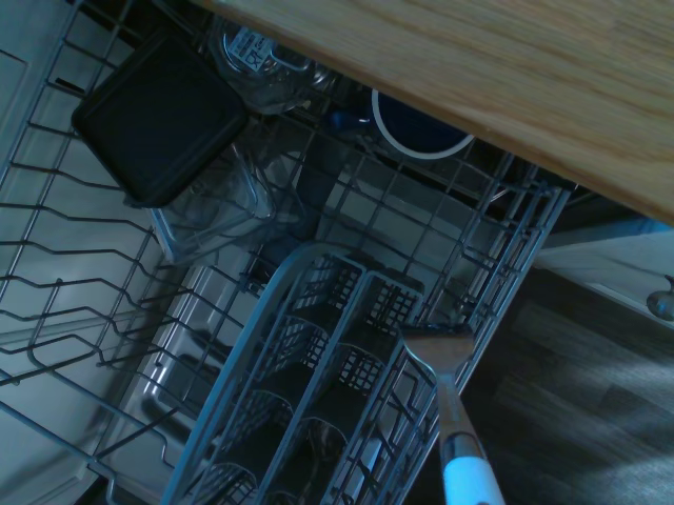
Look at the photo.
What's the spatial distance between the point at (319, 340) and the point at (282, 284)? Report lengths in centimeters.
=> About 21.9 centimetres.
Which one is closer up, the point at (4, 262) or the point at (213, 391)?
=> The point at (213, 391).
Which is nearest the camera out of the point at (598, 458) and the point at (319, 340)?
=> The point at (319, 340).
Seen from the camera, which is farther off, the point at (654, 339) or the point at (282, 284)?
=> The point at (654, 339).
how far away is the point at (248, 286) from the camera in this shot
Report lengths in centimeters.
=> About 61.0 centimetres.
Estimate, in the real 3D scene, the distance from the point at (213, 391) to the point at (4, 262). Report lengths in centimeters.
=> About 26.2 centimetres.
